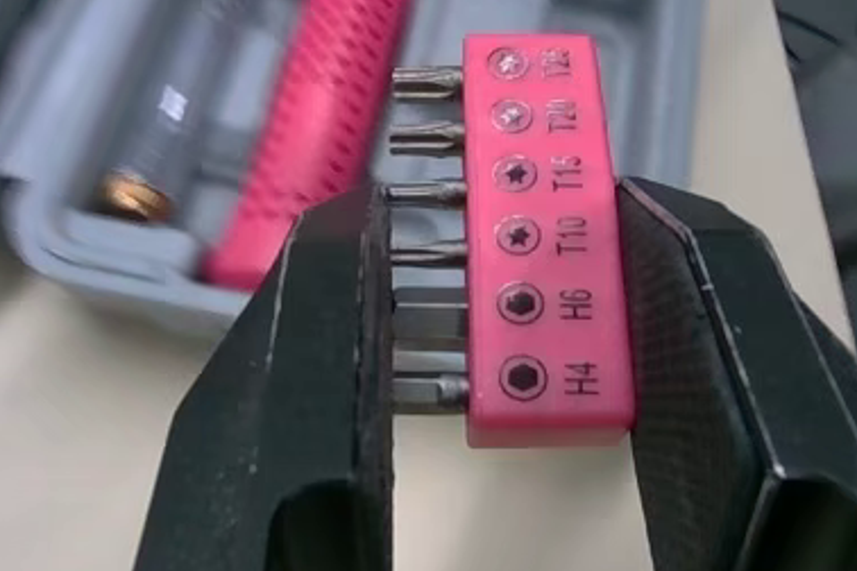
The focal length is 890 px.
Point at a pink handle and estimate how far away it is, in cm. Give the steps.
Position in the image: (332, 89)
Endpoints: (279, 79), (380, 118)
Size in the image = √((380 - 279)² + (118 - 79)²) = 108 px
Actual size ≈ 2.3 cm
Distance = focal length · actual size / size in the image = 890 · 2.3 / 108 = 19.0 cm
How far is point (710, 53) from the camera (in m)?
0.222
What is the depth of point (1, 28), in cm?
19.6
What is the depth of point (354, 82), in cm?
19.0
